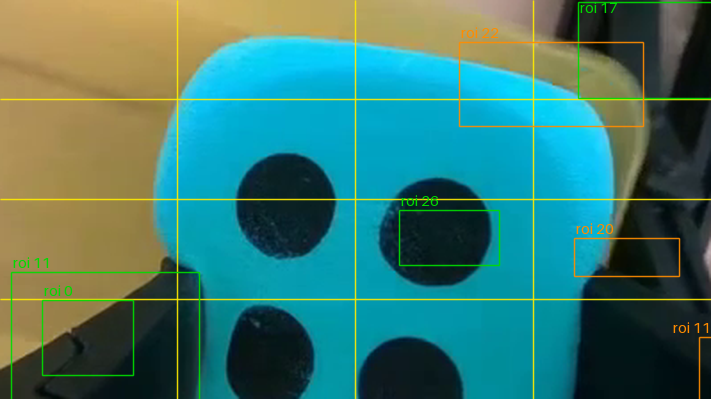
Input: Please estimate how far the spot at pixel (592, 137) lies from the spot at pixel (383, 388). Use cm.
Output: ~5.2 cm.
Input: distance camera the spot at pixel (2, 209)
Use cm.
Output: ~17.7 cm.
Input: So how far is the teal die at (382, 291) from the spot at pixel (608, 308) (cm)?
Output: ~3.3 cm.
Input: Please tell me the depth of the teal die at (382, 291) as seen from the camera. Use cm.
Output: ~9.4 cm.
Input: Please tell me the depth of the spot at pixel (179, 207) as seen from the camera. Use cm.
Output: ~9.6 cm.
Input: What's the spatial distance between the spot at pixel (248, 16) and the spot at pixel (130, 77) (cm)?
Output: ~4.2 cm.
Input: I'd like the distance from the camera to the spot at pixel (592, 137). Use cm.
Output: ~9.3 cm.
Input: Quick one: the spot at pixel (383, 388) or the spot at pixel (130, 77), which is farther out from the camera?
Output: The spot at pixel (130, 77).
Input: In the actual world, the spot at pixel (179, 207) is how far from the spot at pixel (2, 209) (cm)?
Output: ~11.4 cm.
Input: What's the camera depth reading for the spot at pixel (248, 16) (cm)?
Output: ~18.6 cm.
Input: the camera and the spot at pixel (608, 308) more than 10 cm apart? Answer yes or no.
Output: No.
